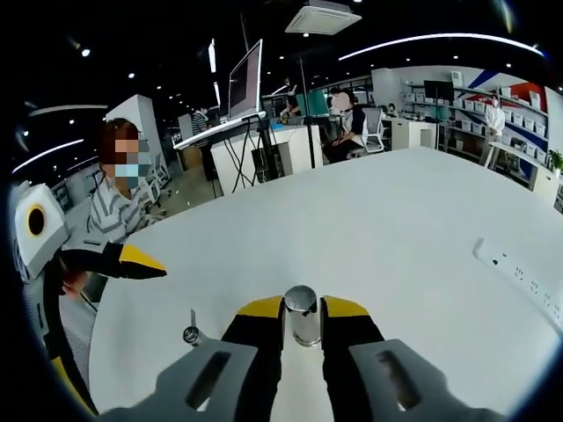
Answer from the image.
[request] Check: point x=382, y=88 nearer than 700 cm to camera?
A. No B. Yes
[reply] B
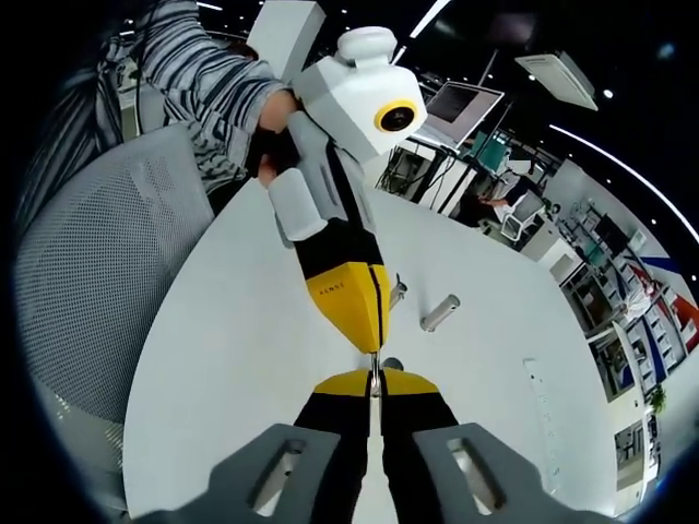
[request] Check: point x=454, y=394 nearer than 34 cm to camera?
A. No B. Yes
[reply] B
